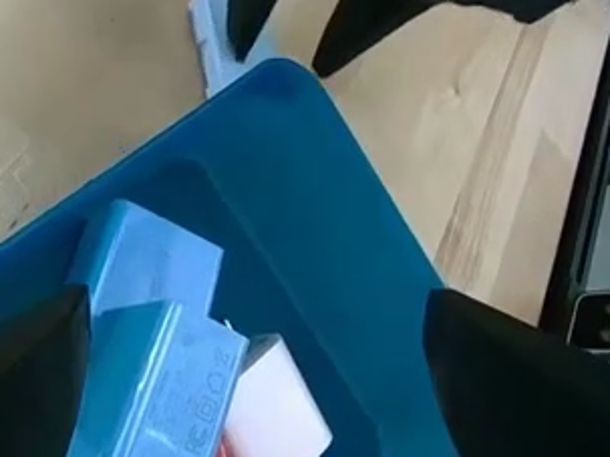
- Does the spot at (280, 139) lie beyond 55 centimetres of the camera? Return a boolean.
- False
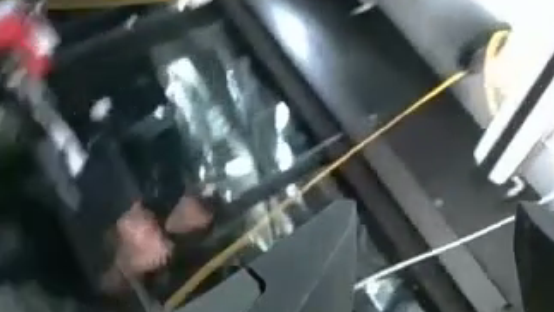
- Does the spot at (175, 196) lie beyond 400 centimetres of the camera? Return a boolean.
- False
